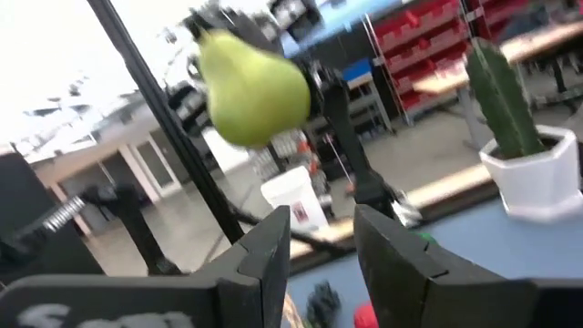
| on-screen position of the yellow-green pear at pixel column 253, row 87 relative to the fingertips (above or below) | above |
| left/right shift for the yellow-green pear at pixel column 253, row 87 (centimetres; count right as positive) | -3.8 |
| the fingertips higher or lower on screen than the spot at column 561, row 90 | lower |
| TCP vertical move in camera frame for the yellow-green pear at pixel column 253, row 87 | up |
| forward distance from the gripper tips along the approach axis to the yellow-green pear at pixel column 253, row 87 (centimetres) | 11.4 |
